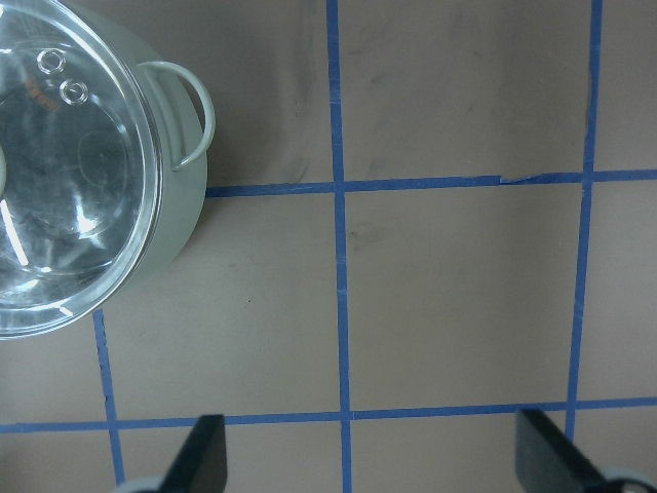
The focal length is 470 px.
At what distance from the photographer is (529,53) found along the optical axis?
42.6 centimetres

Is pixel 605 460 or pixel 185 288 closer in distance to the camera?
pixel 185 288

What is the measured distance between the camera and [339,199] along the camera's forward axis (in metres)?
0.450

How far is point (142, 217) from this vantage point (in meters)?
0.323

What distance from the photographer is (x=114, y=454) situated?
0.501m

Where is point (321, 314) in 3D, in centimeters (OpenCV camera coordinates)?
(-1.3, 7.1, 47.2)

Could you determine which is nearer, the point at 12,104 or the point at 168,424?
the point at 12,104

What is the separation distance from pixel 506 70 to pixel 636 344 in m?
0.306

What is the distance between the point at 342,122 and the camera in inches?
17.16

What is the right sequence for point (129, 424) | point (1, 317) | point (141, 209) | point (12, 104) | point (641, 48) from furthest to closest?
point (129, 424), point (641, 48), point (12, 104), point (1, 317), point (141, 209)

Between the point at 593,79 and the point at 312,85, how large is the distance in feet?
0.841

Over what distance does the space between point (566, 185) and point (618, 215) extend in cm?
6.1

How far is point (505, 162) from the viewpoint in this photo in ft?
1.459

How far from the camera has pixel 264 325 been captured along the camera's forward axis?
0.474 meters

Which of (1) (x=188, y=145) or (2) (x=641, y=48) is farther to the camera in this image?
(2) (x=641, y=48)

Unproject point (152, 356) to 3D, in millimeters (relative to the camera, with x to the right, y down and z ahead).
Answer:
(-184, 115, 479)

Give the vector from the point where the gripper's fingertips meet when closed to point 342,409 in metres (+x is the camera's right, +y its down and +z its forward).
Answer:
(-0.003, 0.112, 0.333)

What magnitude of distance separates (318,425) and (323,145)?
0.287m

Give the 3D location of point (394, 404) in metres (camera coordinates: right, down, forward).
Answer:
(0.062, 0.167, 0.492)

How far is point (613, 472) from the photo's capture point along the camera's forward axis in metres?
0.510

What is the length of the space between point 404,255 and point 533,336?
0.515 feet

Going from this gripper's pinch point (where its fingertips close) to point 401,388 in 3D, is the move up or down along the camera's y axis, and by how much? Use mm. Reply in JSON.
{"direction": "down", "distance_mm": 90}

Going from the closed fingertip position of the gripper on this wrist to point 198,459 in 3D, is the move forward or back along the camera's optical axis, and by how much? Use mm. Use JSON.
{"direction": "back", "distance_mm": 42}

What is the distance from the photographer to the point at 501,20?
1.377 feet

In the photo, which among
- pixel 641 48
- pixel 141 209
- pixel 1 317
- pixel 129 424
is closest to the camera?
pixel 141 209

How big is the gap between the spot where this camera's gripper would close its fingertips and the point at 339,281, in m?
0.307

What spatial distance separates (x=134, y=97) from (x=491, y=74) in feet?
0.994
